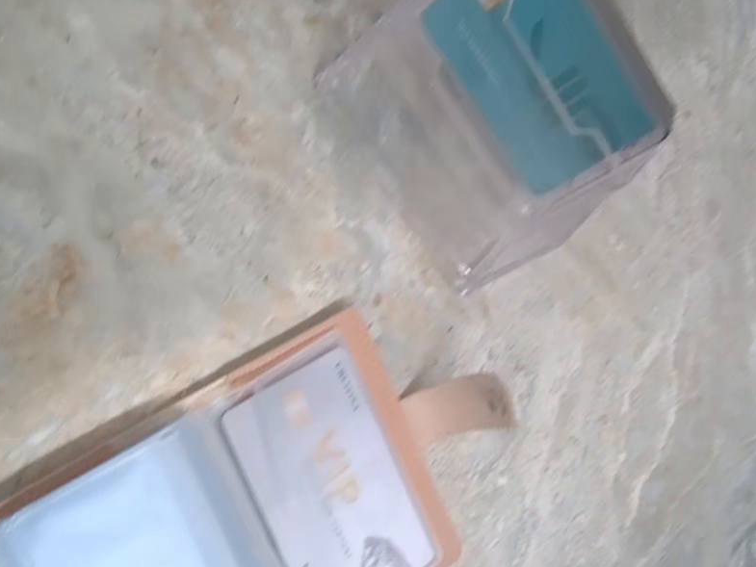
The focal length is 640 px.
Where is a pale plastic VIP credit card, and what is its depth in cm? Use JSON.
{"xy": [307, 437], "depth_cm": 23.1}
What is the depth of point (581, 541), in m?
0.292
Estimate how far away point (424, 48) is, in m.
0.266
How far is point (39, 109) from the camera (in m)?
0.205
